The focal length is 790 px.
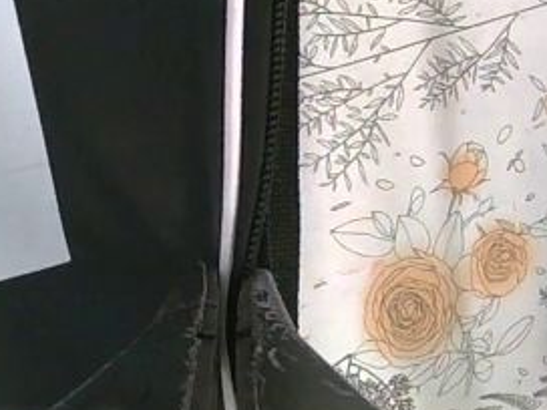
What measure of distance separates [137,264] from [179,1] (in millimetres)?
59

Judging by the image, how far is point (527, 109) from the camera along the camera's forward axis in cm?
30.4

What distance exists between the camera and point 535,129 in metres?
0.306

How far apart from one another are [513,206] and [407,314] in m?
0.060

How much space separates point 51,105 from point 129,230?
0.034 m

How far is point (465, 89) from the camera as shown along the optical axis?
292 millimetres

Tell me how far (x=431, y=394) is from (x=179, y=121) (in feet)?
0.577

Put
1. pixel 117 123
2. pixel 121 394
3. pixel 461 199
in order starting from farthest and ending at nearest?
1. pixel 461 199
2. pixel 117 123
3. pixel 121 394

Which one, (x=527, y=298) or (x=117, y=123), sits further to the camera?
(x=527, y=298)

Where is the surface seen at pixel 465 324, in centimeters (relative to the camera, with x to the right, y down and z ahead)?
(7.2, 4.5, 30.1)

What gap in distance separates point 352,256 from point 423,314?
0.038 meters

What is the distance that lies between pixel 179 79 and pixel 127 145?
0.064 ft

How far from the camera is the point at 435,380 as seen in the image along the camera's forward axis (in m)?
0.298

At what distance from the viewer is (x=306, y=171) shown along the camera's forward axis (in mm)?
271

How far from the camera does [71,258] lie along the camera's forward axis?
7.16 inches

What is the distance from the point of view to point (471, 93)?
29.3 cm

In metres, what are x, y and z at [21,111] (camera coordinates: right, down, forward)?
(-0.059, -0.022, 0.179)

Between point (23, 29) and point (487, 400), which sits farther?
point (487, 400)

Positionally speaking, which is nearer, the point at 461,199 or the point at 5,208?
the point at 5,208

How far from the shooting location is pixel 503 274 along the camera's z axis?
30.6 cm

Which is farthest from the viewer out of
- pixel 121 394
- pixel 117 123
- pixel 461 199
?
pixel 461 199

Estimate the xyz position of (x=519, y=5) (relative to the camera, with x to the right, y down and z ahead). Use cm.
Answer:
(9.3, -7.6, 29.9)

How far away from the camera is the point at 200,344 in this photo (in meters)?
0.105
